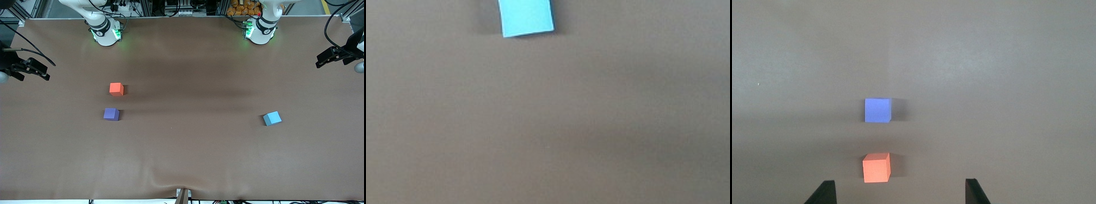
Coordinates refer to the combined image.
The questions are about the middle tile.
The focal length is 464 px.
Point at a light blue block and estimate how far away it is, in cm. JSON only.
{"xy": [524, 8], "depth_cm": 54.9}
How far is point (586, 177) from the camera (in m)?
0.65
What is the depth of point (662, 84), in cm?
61.4
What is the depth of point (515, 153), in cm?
64.6
